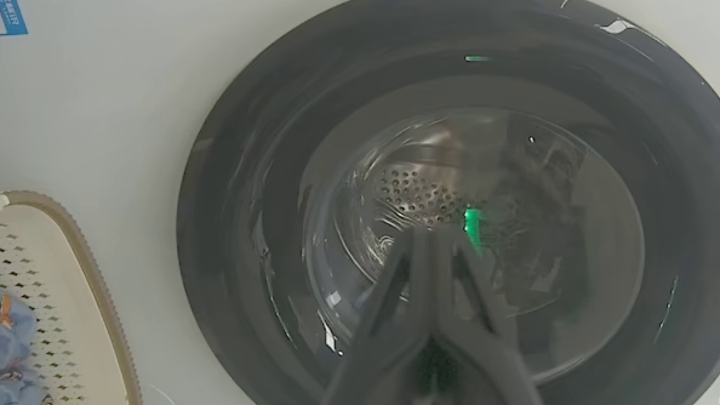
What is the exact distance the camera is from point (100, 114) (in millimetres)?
495

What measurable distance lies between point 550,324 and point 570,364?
1.49 inches

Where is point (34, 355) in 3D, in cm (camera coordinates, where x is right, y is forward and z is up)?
(-28.3, 58.2, -13.2)

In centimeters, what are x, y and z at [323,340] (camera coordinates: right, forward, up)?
(-3.1, 56.7, -12.2)

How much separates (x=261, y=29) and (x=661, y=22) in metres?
0.28

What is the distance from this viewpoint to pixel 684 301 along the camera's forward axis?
18.08 inches

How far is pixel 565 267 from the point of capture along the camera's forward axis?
52.4cm

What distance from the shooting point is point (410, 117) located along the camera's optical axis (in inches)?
17.64

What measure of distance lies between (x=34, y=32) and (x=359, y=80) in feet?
0.82

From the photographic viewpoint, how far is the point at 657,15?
36.8cm

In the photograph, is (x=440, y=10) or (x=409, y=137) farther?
(x=409, y=137)

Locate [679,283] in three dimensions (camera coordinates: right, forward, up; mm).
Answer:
(253, 455, -66)

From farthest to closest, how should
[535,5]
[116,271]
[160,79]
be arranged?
[116,271] → [160,79] → [535,5]

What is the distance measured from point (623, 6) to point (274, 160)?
0.902ft

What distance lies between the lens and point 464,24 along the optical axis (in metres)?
0.37

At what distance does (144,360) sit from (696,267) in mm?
524

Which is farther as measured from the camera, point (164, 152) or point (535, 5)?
point (164, 152)

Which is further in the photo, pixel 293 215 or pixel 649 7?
pixel 293 215

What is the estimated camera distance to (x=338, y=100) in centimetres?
43.0

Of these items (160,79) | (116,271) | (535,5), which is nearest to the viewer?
(535,5)

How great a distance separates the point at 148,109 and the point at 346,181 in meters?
0.16

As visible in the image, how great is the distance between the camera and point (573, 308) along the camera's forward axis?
53.2cm

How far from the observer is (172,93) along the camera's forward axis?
471 millimetres
